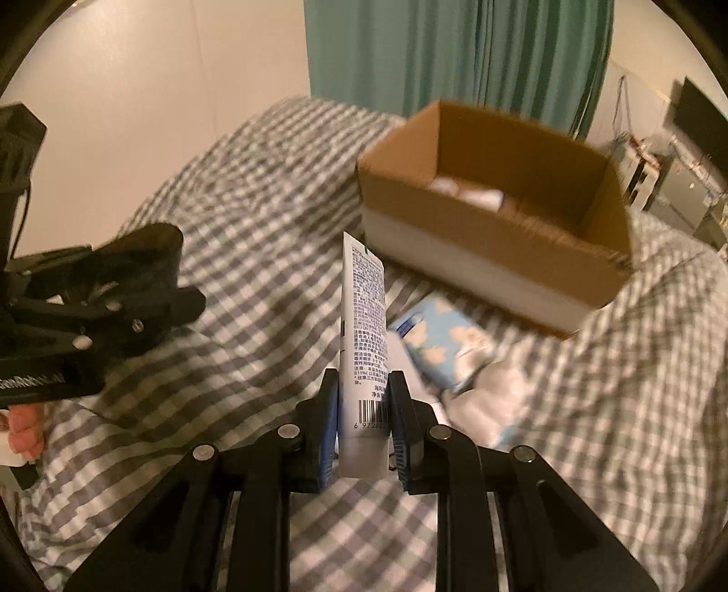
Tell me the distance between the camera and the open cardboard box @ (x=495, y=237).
17.2 centimeters

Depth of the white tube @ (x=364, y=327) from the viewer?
12.0 centimeters

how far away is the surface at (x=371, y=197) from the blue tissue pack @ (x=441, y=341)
12.3 centimeters

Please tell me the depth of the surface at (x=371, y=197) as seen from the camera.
21.2 centimeters

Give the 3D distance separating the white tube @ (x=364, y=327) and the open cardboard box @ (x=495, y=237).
11.7 centimeters

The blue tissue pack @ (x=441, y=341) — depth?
18.0 centimeters

